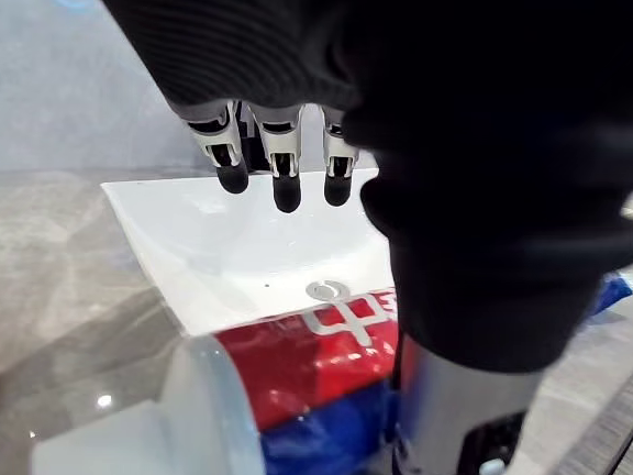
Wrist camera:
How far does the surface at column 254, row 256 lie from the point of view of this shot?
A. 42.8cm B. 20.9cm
A. 42.8cm
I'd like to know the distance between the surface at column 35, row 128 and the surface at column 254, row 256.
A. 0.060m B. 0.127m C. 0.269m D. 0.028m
C. 0.269m
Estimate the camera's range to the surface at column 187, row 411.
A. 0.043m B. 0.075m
B. 0.075m
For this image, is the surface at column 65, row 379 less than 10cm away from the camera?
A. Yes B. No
A. Yes
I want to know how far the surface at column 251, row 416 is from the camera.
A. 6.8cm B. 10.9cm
A. 6.8cm
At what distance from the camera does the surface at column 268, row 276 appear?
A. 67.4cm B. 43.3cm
B. 43.3cm
